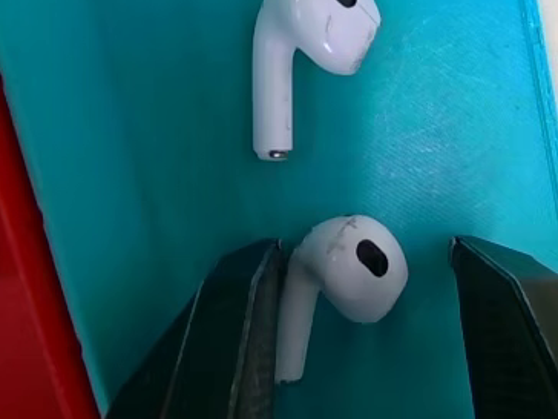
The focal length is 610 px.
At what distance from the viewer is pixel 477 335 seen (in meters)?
0.083

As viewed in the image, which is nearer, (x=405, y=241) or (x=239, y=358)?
(x=239, y=358)

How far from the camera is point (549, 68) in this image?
0.093 meters

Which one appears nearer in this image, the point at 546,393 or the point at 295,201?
the point at 546,393

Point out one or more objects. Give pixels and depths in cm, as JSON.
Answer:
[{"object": "blue tray", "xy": [155, 14], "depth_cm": 9.0}]

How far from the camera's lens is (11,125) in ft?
0.272

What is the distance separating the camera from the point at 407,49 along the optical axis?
91 mm

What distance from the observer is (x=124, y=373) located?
8.3cm

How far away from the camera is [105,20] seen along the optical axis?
0.090 metres

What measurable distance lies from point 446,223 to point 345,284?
0.80 inches

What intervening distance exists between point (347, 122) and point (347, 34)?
0.051 feet

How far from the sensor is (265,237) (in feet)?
0.315

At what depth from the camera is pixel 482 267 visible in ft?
0.272

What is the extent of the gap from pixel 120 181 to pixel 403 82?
0.150ft

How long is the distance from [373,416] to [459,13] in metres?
0.065

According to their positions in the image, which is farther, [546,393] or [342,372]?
[342,372]

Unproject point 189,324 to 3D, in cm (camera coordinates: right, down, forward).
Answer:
(-1.0, 1.3, 7.0)

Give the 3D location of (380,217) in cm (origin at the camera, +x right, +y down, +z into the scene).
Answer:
(1.6, 0.1, 9.6)
